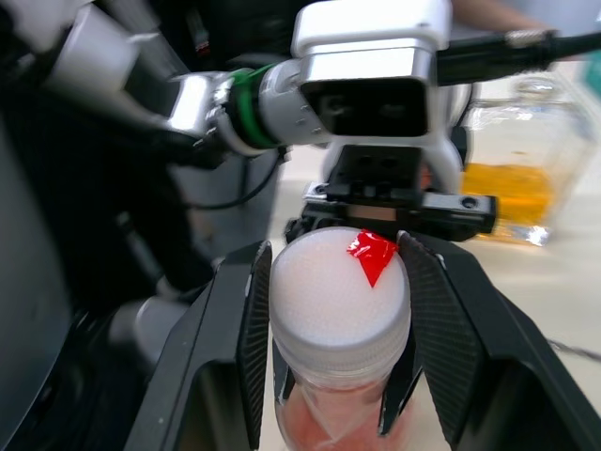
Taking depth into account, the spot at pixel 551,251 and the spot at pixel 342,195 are 25.8 centimetres apart.
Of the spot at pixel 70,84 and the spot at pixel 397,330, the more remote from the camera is the spot at pixel 70,84.
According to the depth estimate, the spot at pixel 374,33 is 10.1 centimetres from the camera.
